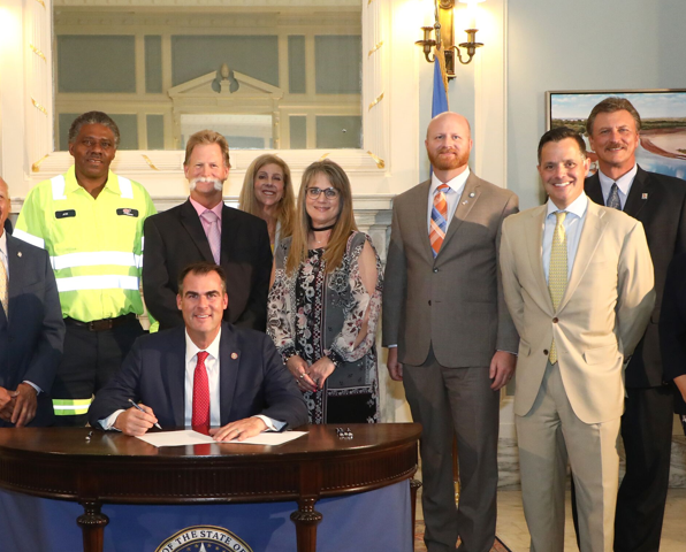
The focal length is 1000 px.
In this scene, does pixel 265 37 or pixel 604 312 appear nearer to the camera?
pixel 604 312

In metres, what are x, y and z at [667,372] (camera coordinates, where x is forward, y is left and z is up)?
(3.65, -1.15, -0.34)

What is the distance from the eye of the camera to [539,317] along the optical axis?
3561 mm

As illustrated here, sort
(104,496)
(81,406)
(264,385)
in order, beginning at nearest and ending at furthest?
(104,496)
(264,385)
(81,406)

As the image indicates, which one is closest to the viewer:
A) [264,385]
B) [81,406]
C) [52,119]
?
[264,385]

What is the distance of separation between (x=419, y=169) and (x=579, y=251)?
8.51 ft

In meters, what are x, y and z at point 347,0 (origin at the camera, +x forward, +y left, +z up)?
(6.21, -0.02, 1.67)

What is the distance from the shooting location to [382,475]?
304 centimetres

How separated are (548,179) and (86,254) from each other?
1.80 m

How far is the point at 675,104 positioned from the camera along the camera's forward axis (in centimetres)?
605

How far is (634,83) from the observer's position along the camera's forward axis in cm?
608

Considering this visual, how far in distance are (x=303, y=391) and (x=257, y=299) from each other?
17.3 inches

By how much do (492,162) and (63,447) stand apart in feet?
12.2

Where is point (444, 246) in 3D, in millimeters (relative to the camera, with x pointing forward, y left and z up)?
(3833, -382, 109)

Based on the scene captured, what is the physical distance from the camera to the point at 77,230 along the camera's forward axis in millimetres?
3994

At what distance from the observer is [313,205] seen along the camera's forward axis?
12.8 ft

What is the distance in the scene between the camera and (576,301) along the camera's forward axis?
348 centimetres

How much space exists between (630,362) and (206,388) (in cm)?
165

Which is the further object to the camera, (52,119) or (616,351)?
(52,119)

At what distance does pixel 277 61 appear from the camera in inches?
246

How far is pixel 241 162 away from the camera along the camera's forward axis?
6093 mm

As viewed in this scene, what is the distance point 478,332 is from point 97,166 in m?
1.64

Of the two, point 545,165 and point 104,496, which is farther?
point 545,165
